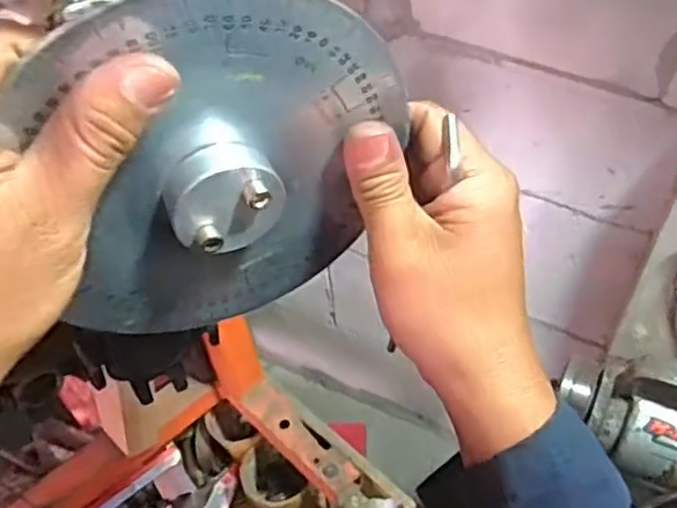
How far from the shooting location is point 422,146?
11.97 inches

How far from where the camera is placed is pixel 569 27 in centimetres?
58.3

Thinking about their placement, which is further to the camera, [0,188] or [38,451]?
[38,451]

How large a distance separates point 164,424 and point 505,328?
1.912 ft

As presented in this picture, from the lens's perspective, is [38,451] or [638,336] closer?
[638,336]

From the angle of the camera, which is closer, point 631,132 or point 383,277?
point 383,277

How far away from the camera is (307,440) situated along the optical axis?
0.773 m

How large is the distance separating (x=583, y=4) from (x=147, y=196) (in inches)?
17.11

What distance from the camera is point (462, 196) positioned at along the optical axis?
11.39 inches

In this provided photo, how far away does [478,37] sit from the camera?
63.1 cm

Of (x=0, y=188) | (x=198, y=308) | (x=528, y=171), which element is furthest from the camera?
(x=528, y=171)

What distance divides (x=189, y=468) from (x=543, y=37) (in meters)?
0.654

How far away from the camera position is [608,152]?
2.092 ft

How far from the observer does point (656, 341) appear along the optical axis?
716 mm

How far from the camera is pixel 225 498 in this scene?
907mm

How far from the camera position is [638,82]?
22.64 inches

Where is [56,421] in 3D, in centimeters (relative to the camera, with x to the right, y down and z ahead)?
(-32.4, 19.5, 86.6)

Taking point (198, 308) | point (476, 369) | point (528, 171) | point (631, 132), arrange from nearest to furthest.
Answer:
1. point (476, 369)
2. point (198, 308)
3. point (631, 132)
4. point (528, 171)

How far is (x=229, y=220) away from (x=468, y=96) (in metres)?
0.447

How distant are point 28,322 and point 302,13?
13.2 centimetres

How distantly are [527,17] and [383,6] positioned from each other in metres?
0.135

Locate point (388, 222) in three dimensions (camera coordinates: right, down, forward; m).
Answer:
(0.021, -0.013, 0.291)

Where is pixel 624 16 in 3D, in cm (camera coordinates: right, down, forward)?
(22.5, -18.7, 54.8)
